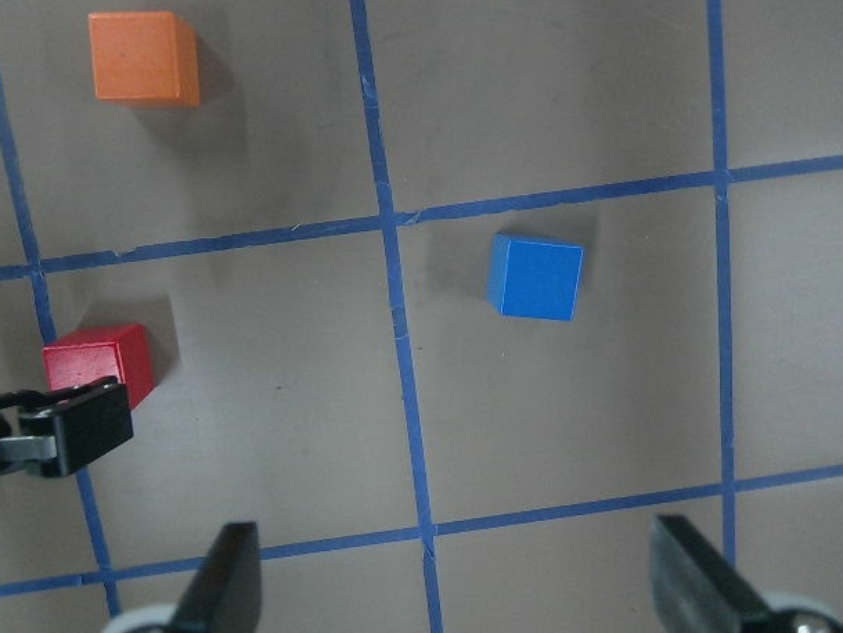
Q1. Judged from the camera's view, is the sentence 'the red block seen at (87, 355) is not on the gripper's left' true or false?
Options: false | true
A1. false

Q2. Suppose I mirror this picture across its horizontal axis. Would the red block seen at (87, 355) then appear on the right or left?
Options: right | left
A2. left

